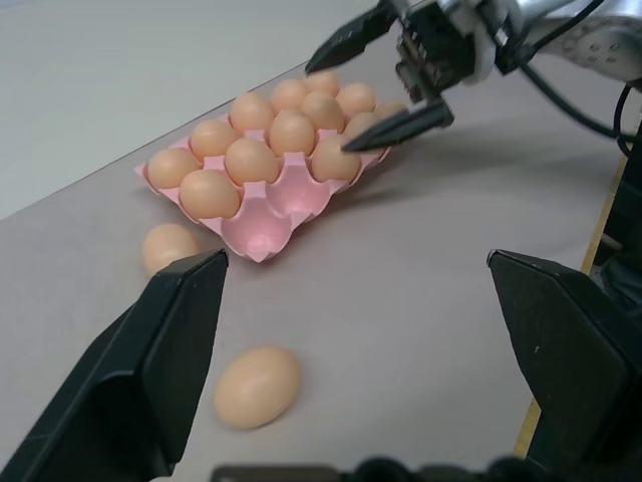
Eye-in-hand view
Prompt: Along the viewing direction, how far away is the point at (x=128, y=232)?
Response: 29.9 centimetres.

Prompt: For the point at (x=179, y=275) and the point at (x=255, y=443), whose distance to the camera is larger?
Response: The point at (x=255, y=443).

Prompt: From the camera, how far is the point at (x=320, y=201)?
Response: 30.2 centimetres.

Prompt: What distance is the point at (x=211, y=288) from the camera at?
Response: 8.8 centimetres.

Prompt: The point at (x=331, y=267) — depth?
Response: 28.9 centimetres.

